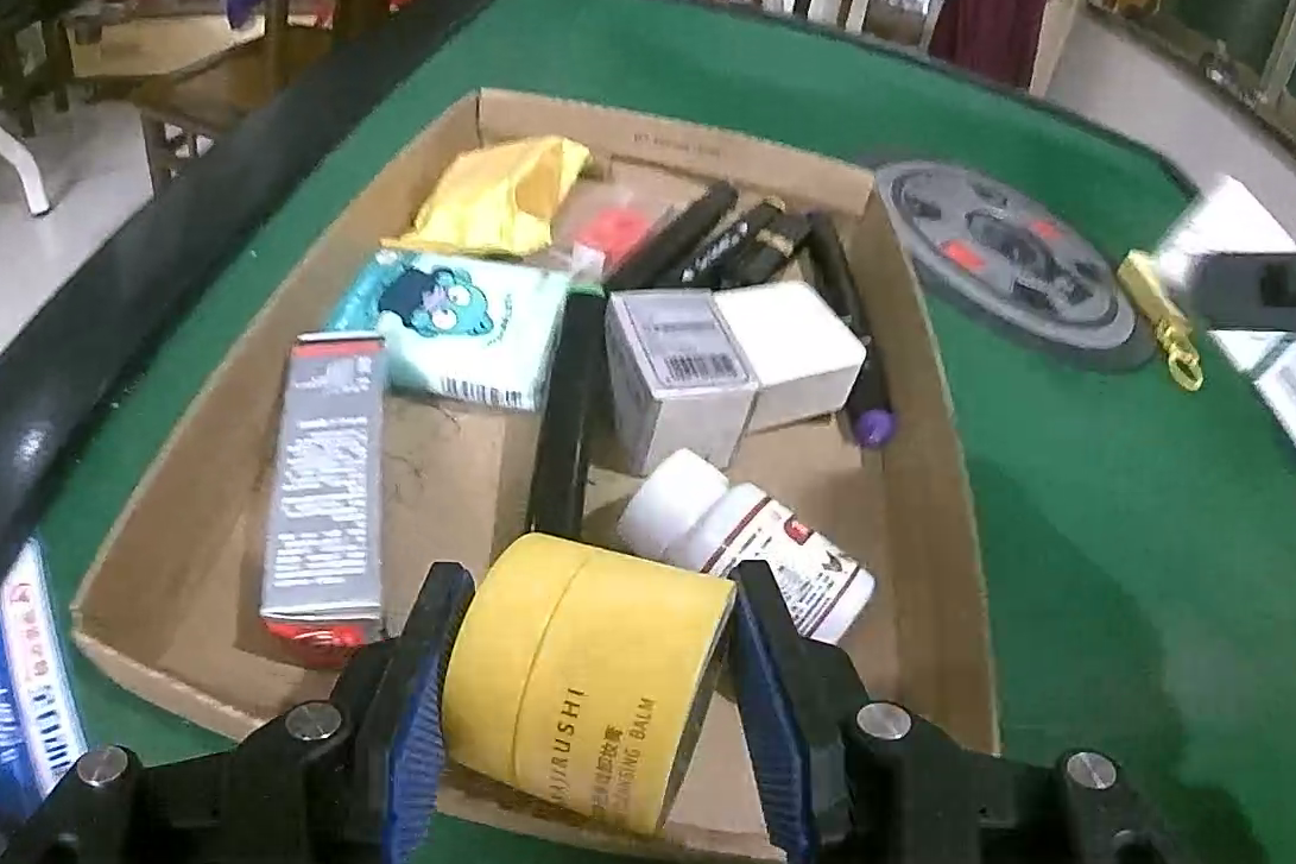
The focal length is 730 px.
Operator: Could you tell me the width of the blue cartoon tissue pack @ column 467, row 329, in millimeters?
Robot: 72
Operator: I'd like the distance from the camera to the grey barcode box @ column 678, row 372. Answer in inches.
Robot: 8.0
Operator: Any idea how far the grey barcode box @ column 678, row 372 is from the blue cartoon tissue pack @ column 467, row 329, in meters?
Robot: 0.069
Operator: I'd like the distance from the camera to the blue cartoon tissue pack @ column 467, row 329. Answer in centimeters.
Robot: 22.6
